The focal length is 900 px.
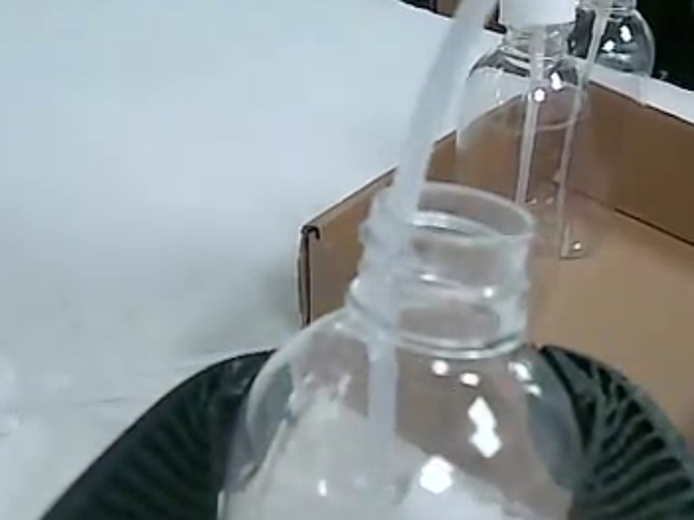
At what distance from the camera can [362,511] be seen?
118mm

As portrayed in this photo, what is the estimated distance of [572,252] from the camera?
360 millimetres

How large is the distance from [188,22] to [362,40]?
0.344 ft

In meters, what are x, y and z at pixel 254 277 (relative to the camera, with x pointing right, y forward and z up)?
(-0.036, 0.351, -0.007)

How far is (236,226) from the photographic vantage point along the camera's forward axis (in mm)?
377

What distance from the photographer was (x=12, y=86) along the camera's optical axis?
18.35 inches

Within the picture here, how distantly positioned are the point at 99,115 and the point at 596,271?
0.250 m

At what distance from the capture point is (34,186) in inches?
15.62

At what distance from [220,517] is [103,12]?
49.5cm

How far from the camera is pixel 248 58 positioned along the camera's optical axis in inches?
19.59

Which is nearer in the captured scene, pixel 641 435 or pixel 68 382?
pixel 641 435

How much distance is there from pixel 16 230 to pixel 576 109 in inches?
8.95

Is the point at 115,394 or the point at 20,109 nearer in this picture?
the point at 115,394

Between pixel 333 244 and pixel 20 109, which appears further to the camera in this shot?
pixel 20 109

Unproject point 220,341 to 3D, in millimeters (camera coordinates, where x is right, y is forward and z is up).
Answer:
(-45, 324, -29)

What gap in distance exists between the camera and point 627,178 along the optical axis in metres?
0.373

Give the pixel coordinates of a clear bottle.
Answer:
[396, 495]

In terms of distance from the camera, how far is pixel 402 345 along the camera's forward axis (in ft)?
0.389
